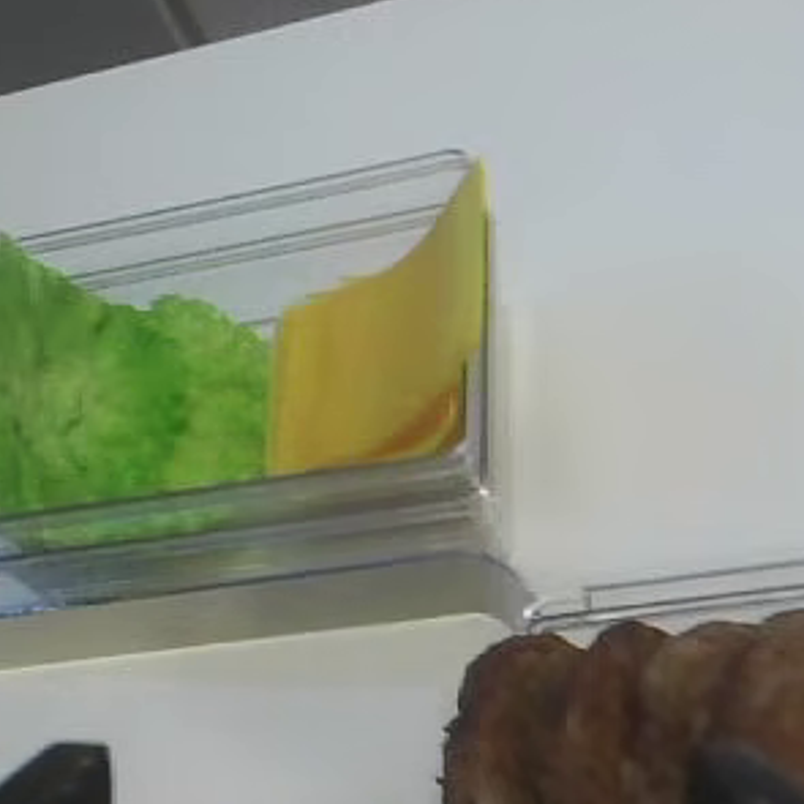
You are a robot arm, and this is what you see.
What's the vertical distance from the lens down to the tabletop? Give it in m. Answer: 0.385 meters.
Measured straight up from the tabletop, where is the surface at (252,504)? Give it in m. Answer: 0.055 meters.
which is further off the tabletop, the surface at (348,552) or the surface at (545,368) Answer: The surface at (348,552).
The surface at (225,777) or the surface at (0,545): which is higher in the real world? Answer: The surface at (0,545).
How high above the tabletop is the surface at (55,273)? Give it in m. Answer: 0.064 meters.
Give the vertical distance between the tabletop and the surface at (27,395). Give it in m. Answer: 0.064 meters.
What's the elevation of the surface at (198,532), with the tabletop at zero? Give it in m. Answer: 0.048 meters.
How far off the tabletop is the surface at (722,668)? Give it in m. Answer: 0.059 meters.
